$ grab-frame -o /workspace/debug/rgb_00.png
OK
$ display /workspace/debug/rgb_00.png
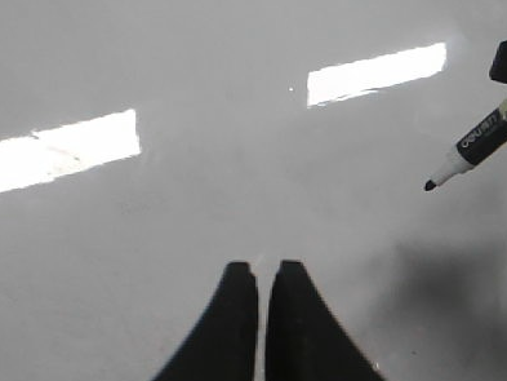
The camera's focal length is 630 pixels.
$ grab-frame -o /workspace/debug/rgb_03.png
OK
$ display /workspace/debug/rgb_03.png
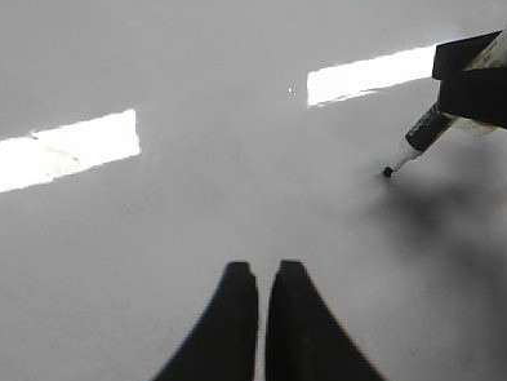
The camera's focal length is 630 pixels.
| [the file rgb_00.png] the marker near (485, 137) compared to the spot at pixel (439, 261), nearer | the marker near (485, 137) |
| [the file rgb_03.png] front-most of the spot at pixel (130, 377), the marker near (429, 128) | the spot at pixel (130, 377) |
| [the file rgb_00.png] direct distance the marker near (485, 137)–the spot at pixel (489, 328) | 13 cm |
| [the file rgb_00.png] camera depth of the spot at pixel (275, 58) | 37 cm |
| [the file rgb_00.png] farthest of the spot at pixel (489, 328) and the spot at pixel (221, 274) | the spot at pixel (489, 328) |
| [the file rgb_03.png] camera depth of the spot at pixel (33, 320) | 25 cm |
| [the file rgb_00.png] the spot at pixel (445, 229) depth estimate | 38 cm |
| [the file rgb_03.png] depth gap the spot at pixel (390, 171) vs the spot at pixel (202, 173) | 6 cm |
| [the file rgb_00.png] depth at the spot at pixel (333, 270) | 33 cm |
